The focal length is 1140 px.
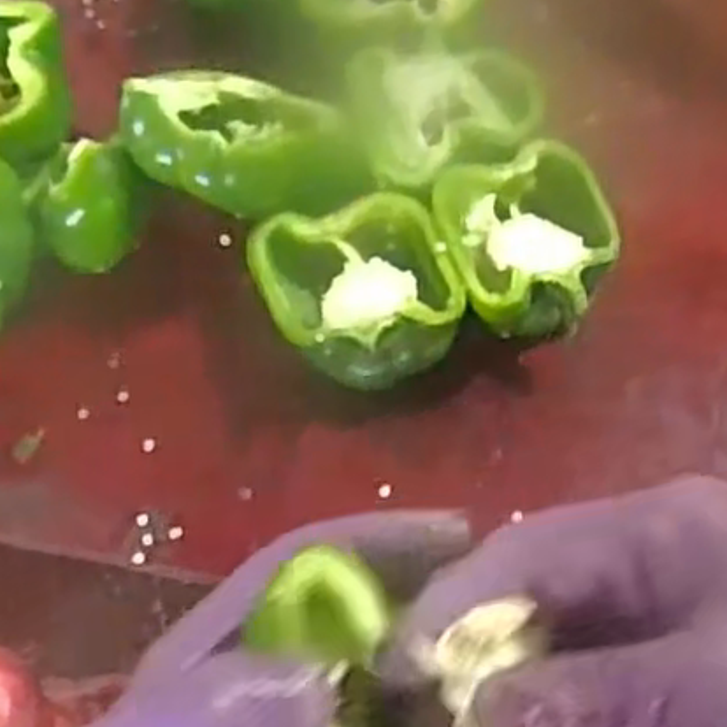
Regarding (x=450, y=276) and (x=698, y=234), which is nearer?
(x=450, y=276)

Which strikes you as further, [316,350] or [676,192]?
[676,192]

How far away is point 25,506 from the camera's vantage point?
0.42m

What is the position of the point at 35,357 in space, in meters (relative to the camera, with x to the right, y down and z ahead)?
(-0.130, -0.002, 0.464)

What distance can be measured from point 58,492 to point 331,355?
0.11 m

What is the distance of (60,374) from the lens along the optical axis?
45.7cm

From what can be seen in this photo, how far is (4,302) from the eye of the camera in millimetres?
459

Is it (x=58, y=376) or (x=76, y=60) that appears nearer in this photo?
(x=58, y=376)

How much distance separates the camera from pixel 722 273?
1.528 ft

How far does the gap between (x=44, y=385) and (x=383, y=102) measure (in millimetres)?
181

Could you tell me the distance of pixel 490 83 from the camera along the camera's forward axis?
48.9 centimetres

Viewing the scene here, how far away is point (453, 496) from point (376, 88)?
182mm

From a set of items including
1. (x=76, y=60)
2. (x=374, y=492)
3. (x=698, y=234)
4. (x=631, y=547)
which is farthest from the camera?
(x=76, y=60)

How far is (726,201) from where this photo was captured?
1.590 ft

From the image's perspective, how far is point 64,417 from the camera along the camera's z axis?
44.6cm

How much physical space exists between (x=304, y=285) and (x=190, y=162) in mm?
64

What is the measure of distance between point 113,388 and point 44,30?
175mm

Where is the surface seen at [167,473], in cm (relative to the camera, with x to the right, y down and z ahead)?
(-7.3, 4.1, 42.8)

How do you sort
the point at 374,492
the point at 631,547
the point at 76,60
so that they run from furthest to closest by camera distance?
the point at 76,60 → the point at 374,492 → the point at 631,547

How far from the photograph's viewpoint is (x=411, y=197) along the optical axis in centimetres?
44.9

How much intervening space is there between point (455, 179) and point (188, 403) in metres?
0.14

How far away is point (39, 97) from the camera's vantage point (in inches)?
19.22

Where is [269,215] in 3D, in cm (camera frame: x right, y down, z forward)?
(-3.7, -5.8, 45.8)
